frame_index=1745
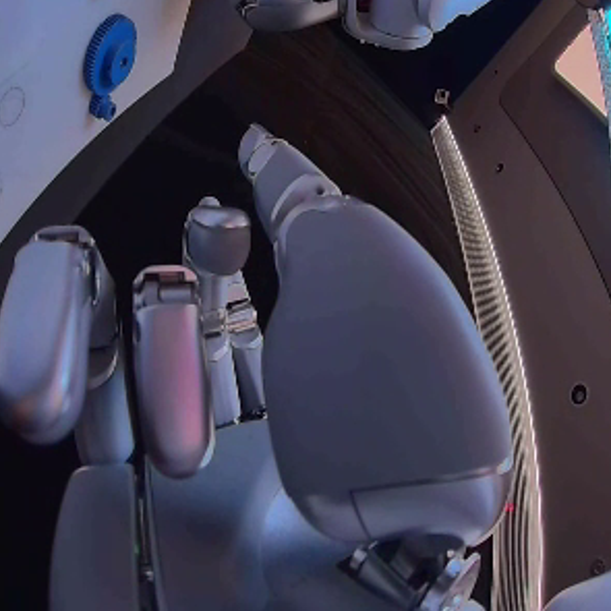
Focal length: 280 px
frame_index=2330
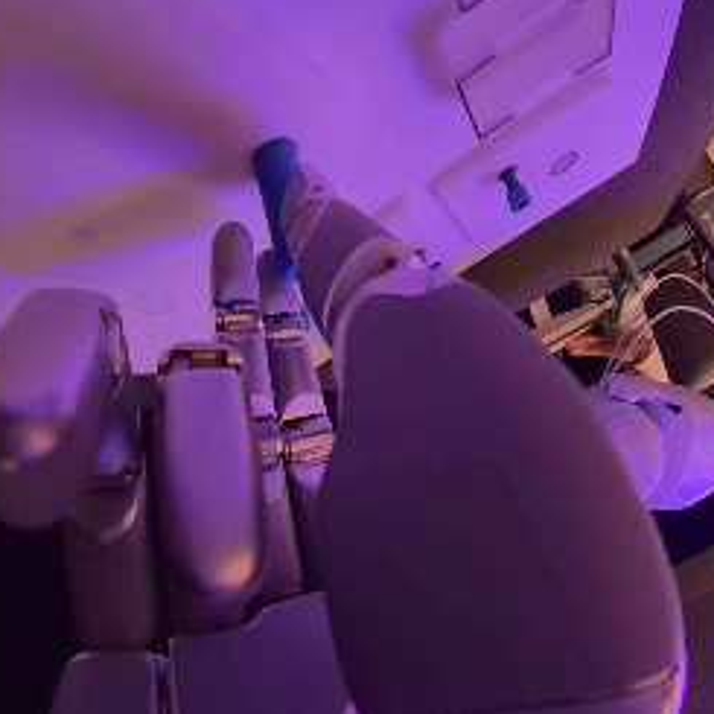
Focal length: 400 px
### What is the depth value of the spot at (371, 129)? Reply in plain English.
Looking through the camera, the spot at (371, 129) is about 0.5 ft away.

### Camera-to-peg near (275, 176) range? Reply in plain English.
The peg near (275, 176) appears at a camera distance of 0.4 ft.

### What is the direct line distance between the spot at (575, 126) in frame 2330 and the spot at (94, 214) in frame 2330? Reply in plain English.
The distance from the spot at (575, 126) in frame 2330 to the spot at (94, 214) in frame 2330 is 0.8 ft.

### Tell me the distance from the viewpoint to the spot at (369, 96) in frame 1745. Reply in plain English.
The distance between the lens and the spot at (369, 96) in frame 1745 is 6.0 ft.

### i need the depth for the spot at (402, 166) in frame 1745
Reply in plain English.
Along the camera's viewing axis, the spot at (402, 166) in frame 1745 is 5.8 ft out.

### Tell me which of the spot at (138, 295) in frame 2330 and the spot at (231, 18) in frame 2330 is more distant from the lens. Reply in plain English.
Of the spot at (138, 295) in frame 2330 and the spot at (231, 18) in frame 2330, the one farther from the camera is the spot at (138, 295) in frame 2330.

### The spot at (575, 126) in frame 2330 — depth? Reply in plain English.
From the lens, the spot at (575, 126) in frame 2330 is about 0.6 ft away.

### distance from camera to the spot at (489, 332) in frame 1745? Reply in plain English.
The range from the camera to the spot at (489, 332) in frame 1745 is 5.3 ft.

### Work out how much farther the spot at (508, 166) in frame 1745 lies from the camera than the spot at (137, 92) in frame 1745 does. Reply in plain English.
Behind the spot at (137, 92) in frame 1745, at a greater camera distance, sits the spot at (508, 166) in frame 1745, by 4.7 ft.

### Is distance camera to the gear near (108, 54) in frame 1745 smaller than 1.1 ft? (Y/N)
Y.

